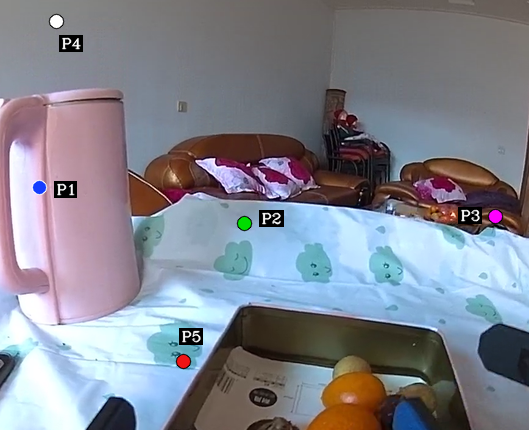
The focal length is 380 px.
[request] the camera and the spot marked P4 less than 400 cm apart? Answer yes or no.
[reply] Yes
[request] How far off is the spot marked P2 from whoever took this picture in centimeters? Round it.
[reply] 47
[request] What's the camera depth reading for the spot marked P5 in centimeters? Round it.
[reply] 26
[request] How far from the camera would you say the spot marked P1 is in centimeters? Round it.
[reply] 28
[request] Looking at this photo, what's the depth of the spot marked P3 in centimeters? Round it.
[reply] 306
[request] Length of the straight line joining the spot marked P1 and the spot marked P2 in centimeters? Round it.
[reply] 26
